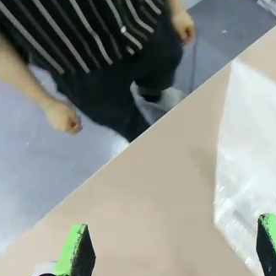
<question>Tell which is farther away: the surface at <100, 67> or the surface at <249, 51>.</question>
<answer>surface at <100, 67></answer>
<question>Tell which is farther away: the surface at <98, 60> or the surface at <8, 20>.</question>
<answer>surface at <98, 60></answer>
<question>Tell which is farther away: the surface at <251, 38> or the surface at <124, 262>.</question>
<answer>surface at <251, 38></answer>
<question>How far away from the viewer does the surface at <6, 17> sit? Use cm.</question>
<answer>48.6</answer>
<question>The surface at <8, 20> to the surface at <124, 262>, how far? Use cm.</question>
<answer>45.8</answer>
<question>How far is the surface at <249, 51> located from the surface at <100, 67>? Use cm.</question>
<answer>33.7</answer>
